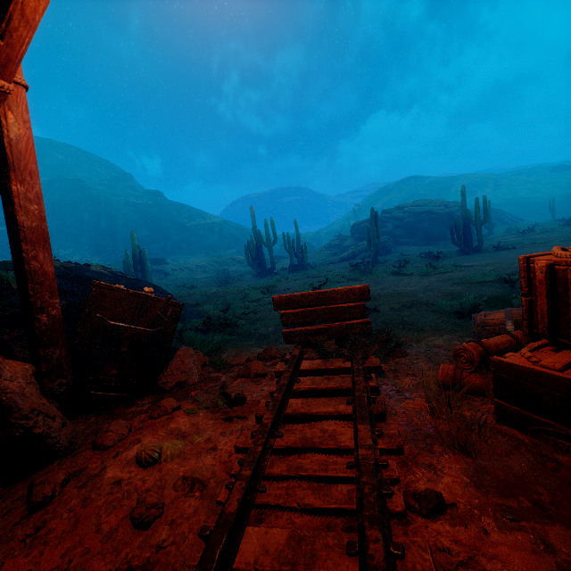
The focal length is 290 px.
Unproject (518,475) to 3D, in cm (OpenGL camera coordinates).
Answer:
(127, -104, -155)

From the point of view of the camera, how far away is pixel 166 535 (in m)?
1.50

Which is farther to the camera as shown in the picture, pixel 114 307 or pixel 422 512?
pixel 114 307

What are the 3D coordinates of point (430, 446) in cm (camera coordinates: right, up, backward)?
(96, -106, -189)

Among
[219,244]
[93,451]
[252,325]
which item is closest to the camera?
[93,451]

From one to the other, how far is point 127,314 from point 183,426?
148 centimetres

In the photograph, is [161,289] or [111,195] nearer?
[161,289]

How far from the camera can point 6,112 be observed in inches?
95.2

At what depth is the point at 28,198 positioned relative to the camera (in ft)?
8.45

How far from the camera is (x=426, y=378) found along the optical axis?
2895 mm

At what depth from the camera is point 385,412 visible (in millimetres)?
2352

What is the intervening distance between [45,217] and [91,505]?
2.47 m

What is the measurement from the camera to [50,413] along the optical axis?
2.23 m

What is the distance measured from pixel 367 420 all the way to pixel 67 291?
17.6ft

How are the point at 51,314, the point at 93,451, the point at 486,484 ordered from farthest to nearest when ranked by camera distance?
1. the point at 51,314
2. the point at 93,451
3. the point at 486,484

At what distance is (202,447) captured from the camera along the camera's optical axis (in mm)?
2219

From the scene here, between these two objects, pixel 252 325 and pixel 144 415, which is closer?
pixel 144 415

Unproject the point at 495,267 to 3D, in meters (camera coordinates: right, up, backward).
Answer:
(7.87, 0.69, -10.70)

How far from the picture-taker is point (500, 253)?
46.7 feet

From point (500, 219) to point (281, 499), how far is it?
4824 cm

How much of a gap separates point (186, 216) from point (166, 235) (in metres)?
11.1

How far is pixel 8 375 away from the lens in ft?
6.63

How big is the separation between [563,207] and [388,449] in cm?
7707
